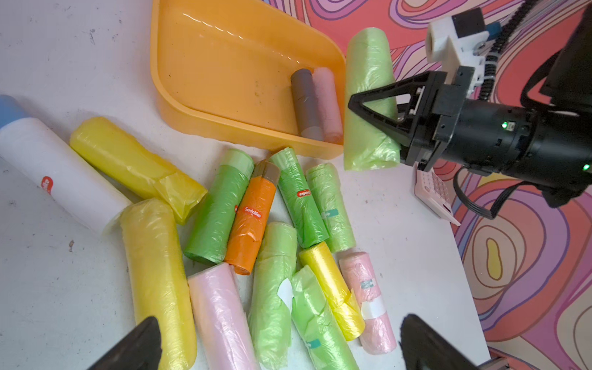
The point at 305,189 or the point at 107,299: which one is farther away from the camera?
the point at 305,189
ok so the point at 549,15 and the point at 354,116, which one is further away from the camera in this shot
the point at 549,15
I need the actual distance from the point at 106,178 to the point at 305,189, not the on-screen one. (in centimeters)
~25.3 cm
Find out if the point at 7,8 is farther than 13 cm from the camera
yep
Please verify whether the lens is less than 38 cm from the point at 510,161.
yep
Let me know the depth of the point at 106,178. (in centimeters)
~25.4 cm
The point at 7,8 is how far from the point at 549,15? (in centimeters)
~100.6 cm
